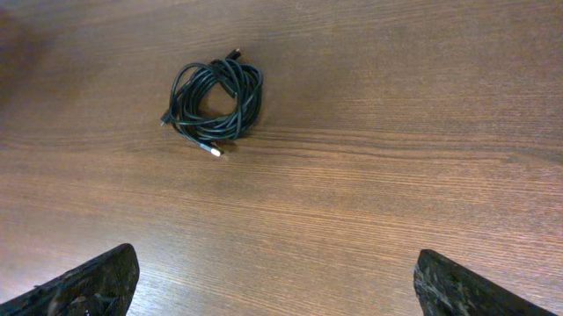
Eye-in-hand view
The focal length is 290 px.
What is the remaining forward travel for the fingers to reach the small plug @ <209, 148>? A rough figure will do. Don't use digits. two hundred seventy-six millimetres
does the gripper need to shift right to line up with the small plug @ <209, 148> no
